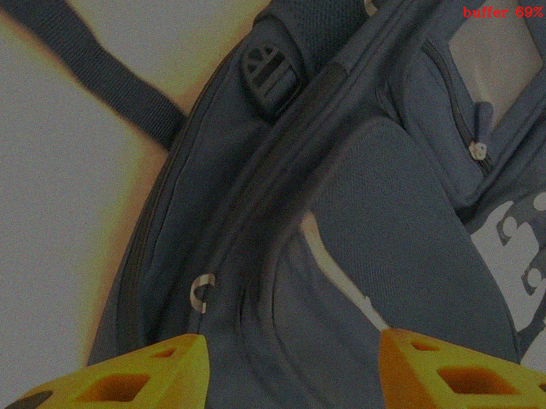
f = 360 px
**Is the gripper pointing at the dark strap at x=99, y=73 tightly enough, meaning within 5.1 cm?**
no

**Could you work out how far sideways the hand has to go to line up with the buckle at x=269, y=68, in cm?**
left 1.4

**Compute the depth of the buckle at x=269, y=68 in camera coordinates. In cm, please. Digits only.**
19.1

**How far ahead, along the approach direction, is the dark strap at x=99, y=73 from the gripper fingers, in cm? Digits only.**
12.0

